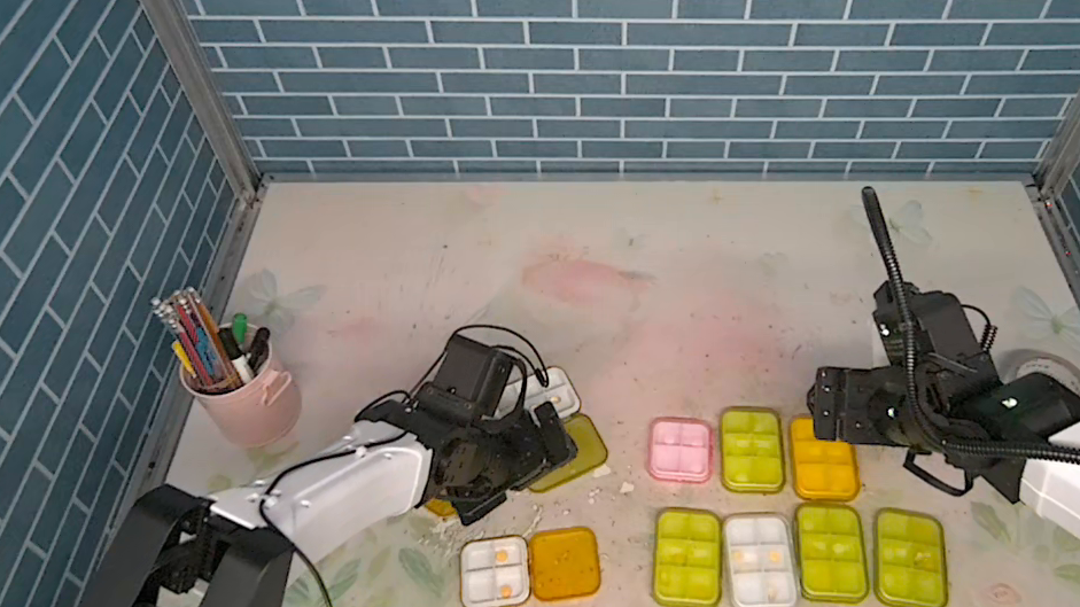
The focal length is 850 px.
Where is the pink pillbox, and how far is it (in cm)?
(677, 451), 94.9 cm
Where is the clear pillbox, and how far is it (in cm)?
(759, 549), 88.0 cm
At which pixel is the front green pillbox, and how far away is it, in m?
(688, 541), 0.882 m
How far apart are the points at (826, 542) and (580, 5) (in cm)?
68.7
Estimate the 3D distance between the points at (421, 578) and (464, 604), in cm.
5.6
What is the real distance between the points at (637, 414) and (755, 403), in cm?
14.3
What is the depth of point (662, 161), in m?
1.257
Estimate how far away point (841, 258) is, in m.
1.151
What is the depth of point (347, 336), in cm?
106.6
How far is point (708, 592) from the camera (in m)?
0.853
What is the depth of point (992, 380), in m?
0.639
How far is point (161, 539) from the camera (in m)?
0.457
